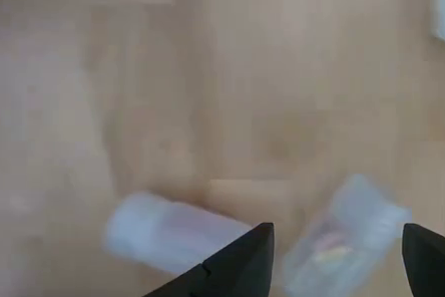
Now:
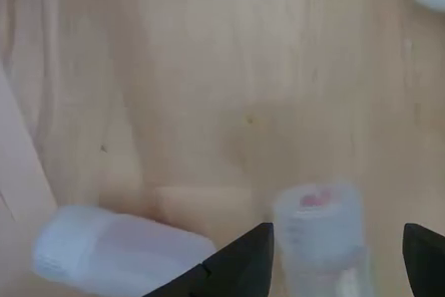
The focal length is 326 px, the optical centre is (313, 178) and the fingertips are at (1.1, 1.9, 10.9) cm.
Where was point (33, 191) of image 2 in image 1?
[100, 179]
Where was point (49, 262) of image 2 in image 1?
[120, 242]
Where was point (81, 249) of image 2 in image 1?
[148, 229]
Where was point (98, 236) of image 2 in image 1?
[158, 221]
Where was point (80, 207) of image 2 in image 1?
[144, 193]
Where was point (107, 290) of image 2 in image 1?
[167, 264]
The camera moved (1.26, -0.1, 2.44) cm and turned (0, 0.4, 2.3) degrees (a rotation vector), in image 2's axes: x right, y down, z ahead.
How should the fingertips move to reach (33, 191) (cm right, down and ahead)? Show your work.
In image 1: (100, 179)
Lens distortion: small
Without the rotation = (100, 179) rotated by (0, -0.4, -2.3) degrees = (97, 188)
Parallax in x = 97 - 33 = 64 px
Pixels from centre = 97 - 313 = -216 px
Depth = (focal length · move right - pixels from centre · move ahead) / parallax = (326 · 1.26 - (-216) · 2.44) / 64 = (410.76 - (-527.04)) / 64 = 937.8 / 64 = 14.7 cm
Right of the camera ≈ -12.8 cm
Down from the camera ≈ 0.6 cm
From the fingertips = (right, down, depth) - fingertips = (-12.8, 0.6, 14.7) - (1.1, 1.9, 10.9) = (-13.9, -1.3, 3.8) cm
Would the fingertips close on that exact spot? no
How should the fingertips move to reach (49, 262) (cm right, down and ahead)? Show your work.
In image 1: (120, 242)
Lens distortion: small
Without the rotation = (120, 242) rotated by (0, -0.4, -2.3) degrees = (120, 250)
Parallax in x = 120 - 49 = 71 px
Pixels from centre = 120 - 313 = -193 px
Depth = (focal length · move right - pixels from centre · move ahead) / parallax = (326 · 1.26 - (-193) · 2.44) / 71 = (410.76 - (-470.92)) / 71 = 881.68 / 71 = 12.4 cm
Right of the camera ≈ -10.2 cm
Down from the camera ≈ 3.2 cm
From the fingertips = (right, down, depth) - fingertips = (-10.2, 3.2, 12.4) - (1.1, 1.9, 10.9) = (-11.3, 1.3, 1.5) cm
Would the fingertips close on that exact spot? no
